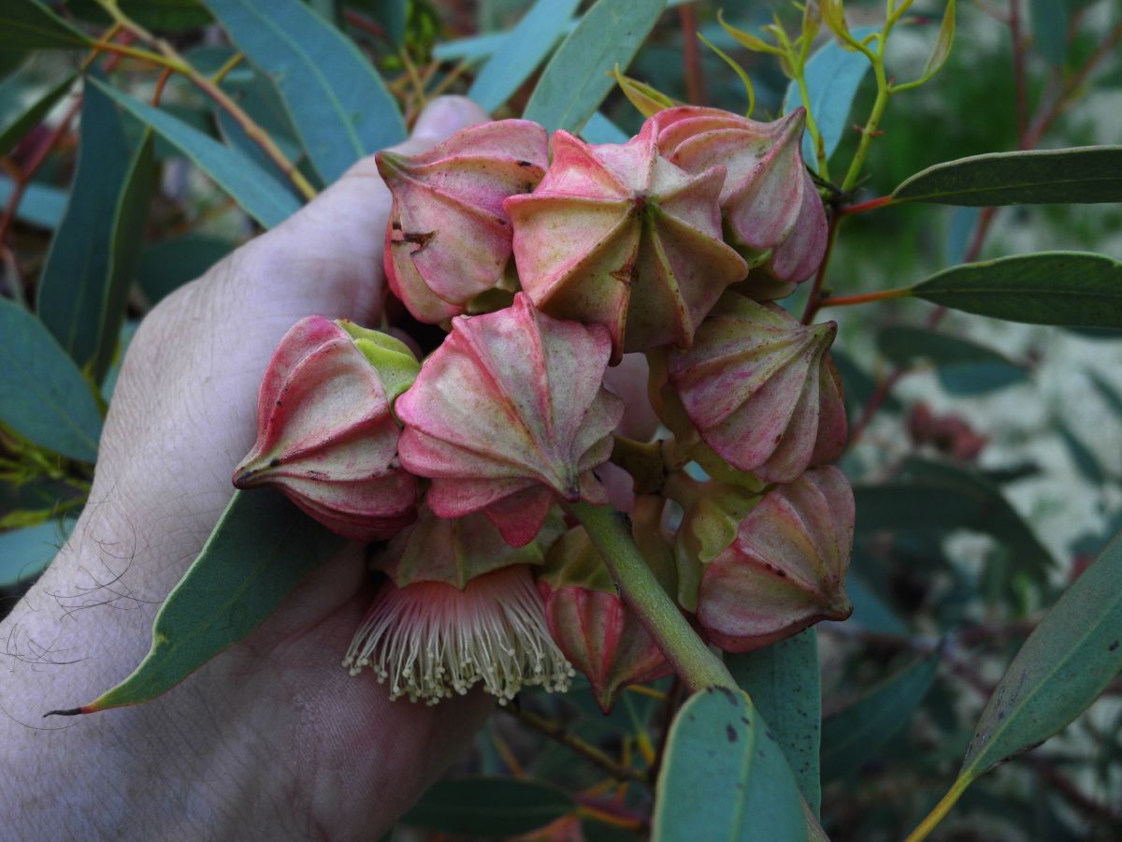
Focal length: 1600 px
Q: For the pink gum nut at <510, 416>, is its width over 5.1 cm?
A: Nope.
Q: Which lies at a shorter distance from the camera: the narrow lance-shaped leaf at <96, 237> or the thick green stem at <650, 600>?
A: The thick green stem.
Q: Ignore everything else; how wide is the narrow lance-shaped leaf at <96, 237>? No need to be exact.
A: 2 cm.
